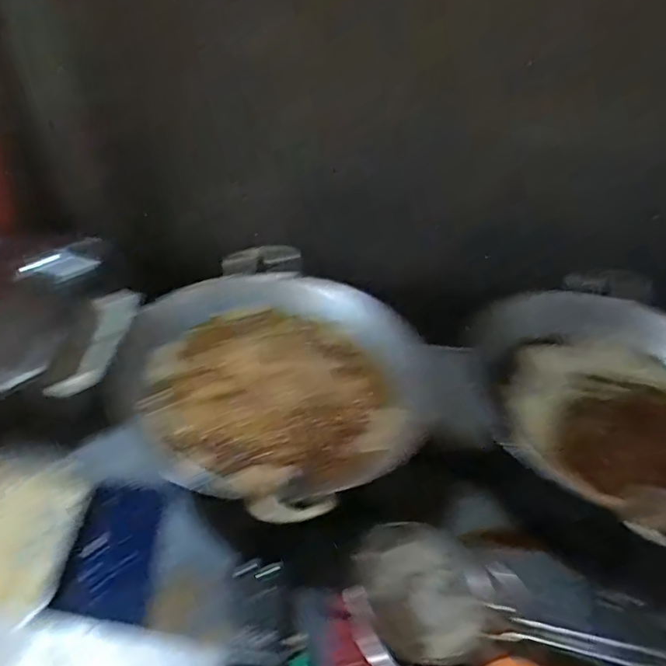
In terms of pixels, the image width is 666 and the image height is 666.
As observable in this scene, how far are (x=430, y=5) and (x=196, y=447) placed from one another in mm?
654

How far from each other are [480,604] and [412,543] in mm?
125

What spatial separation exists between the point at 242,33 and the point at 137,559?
33.75 inches

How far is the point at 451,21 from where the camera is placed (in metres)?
0.793

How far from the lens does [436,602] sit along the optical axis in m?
0.829

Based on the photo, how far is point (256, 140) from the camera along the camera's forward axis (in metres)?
1.075

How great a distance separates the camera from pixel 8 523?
2.594 ft

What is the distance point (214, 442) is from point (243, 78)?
0.614 m

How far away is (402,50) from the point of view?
0.874 meters

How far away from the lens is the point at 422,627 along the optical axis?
818 millimetres

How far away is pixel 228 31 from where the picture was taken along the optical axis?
981 mm

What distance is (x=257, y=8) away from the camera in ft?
3.095

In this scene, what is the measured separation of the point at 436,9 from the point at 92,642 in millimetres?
875

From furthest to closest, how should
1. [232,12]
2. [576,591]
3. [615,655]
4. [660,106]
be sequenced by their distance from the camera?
[232,12], [576,591], [615,655], [660,106]

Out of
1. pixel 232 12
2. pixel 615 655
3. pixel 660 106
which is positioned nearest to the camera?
pixel 660 106

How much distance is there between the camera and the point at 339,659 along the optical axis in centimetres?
79.7

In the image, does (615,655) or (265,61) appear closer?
(615,655)

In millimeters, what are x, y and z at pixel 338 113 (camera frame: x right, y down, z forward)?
(1, -347, 994)

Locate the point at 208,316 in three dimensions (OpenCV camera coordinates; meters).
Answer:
(-0.220, -0.026, 0.994)

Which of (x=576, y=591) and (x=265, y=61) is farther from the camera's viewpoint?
(x=265, y=61)

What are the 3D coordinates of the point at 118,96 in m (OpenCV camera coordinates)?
(-0.396, -0.426, 1.068)

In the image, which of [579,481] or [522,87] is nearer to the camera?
[522,87]

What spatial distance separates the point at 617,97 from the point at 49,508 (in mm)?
894
